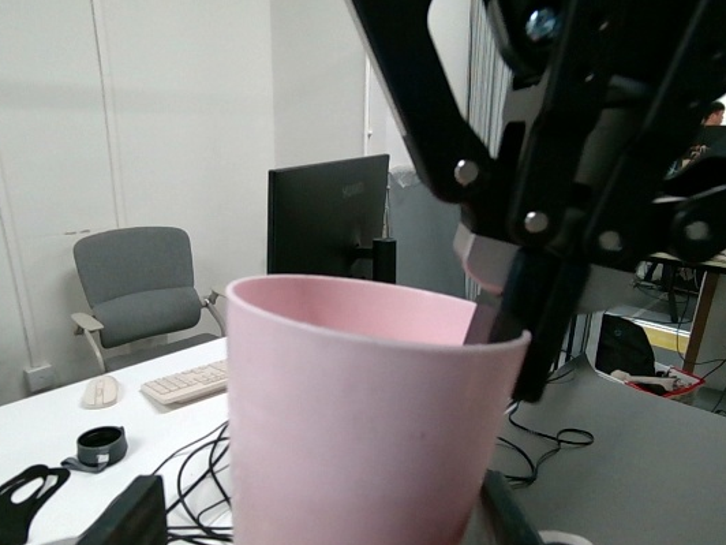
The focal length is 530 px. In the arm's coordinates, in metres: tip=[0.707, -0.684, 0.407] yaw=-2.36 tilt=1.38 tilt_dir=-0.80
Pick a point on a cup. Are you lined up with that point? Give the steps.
Cup: at (351, 451)
Going straight down, the gripper lands: below the image
Offset right in the image: about 0.008 m
Offset up in the image: about -0.047 m (as if seen from straight overhead; perspective puts the point's pixel above the landing spot)
Image right, in the arm's axes = (cos(yaw), sin(yaw)) = (cos(-2.36), sin(-2.36)) = (-0.710, -0.704)
Image up, in the arm's axes = (-sin(yaw), cos(yaw)) = (0.704, -0.710)
Move = offset right * image right + offset up * image up = 0.008 * (-0.710, -0.704) + (-0.047) * (0.704, -0.710) = (-0.039, 0.028) m
Goal = tip + move = (0.707, -0.684) + (-0.039, 0.028) = (0.668, -0.656) m
Distance to move = sqrt((-0.039)^2 + 0.028^2) = 0.048 m
Lined up (within 0.02 m)? 0.048 >= 0.02, so no
